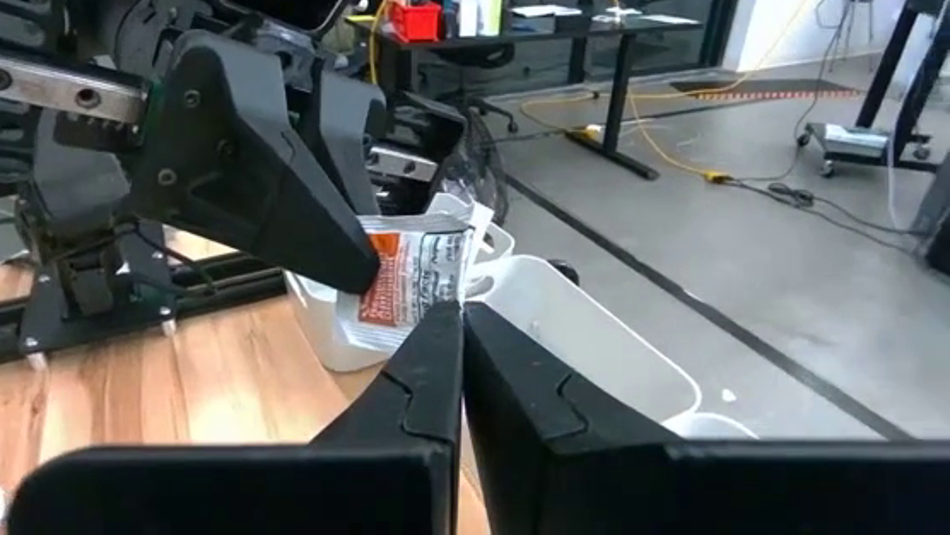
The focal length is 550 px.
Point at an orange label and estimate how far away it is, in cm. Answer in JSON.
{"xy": [378, 298], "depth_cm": 13.6}
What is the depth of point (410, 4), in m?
2.41
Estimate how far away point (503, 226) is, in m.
2.48
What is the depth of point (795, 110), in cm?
402.0
